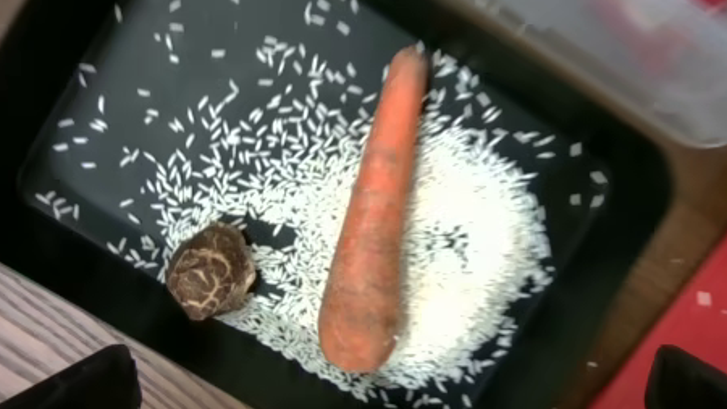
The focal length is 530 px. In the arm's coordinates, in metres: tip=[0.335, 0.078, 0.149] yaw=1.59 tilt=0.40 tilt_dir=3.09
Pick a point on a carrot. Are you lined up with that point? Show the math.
Carrot: pixel (361, 309)
Where the gripper would land: (383, 247)
Offset right in the image ≈ -0.009 m
Offset up in the image ≈ -0.026 m
Image right, in the arm's axes = (cos(yaw), sin(yaw)) = (cos(1.59), sin(1.59)) = (-0.019, 1.000)
Image up, in the arm's axes = (-sin(yaw), cos(yaw)) = (-1.000, -0.019)
Move = offset right * image right + offset up * image up = -0.009 * (-0.019, 1.000) + (-0.026) * (-1.000, -0.019) = (0.026, -0.009) m
New position = tip + move = (0.335, 0.078) + (0.026, -0.009) = (0.361, 0.069) m
Length of the move = sqrt(0.026^2 + (-0.009)^2) = 0.028 m
Lined up (within 0.02 m)? 0.028 >= 0.02, so no
